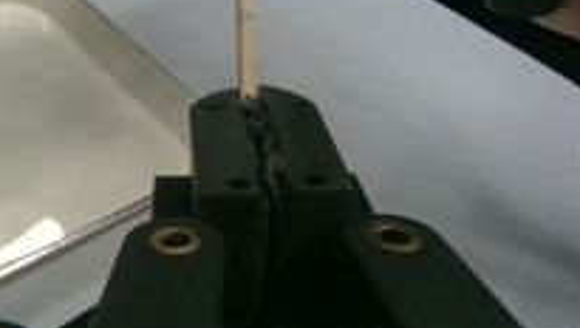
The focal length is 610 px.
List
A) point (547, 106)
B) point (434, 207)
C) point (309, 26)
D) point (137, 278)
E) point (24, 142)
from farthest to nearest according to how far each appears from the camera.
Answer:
point (547, 106) → point (309, 26) → point (434, 207) → point (24, 142) → point (137, 278)

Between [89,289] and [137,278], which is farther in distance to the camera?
[89,289]

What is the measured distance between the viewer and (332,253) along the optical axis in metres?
0.080

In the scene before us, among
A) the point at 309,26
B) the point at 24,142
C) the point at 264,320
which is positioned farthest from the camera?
the point at 309,26

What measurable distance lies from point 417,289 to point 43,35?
255 mm

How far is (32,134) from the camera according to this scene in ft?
0.749

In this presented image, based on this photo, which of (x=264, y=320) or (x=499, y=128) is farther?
(x=499, y=128)

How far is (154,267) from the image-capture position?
67 mm

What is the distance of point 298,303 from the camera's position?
8.4cm

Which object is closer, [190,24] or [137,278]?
[137,278]

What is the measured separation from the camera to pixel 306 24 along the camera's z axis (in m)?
0.409

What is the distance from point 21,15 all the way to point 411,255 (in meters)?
0.261

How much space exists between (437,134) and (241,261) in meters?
0.311

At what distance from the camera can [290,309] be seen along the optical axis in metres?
0.084

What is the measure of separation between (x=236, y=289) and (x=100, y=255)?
140 millimetres

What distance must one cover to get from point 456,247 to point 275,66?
0.136 m

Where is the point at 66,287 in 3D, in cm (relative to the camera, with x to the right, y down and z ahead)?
(-7.2, 4.0, 19.2)

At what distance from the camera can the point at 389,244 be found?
7.6 centimetres

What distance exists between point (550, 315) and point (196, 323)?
276mm

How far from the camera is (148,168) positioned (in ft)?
0.804

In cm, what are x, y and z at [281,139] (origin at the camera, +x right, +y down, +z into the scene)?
(-0.2, -0.4, 9.3)

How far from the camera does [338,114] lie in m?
0.343

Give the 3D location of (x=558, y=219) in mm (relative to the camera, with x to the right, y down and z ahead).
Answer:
(145, 29, 368)
